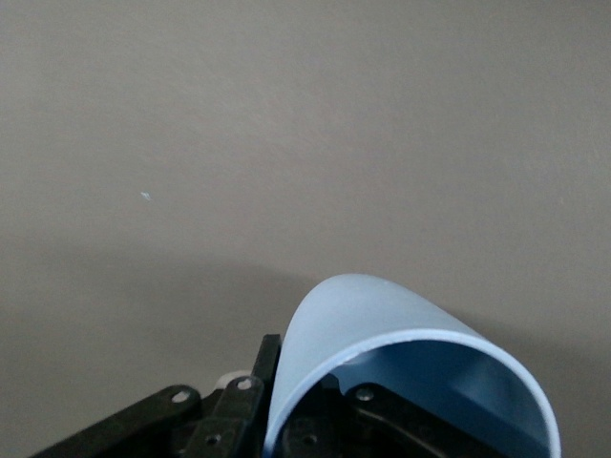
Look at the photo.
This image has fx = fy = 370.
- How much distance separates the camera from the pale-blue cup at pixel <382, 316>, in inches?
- roughly 4.9 in
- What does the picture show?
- A black robot gripper holds a pale-blue cup, with one finger inside it, in front of a plain grey-beige surface.
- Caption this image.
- Gripper grasping a pale-blue cup
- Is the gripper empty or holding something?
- Holding something
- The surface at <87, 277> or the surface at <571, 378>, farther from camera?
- the surface at <87, 277>
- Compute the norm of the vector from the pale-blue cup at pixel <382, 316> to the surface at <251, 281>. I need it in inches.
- roughly 8.0 in
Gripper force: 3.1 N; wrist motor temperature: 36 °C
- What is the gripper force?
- 3.1 N
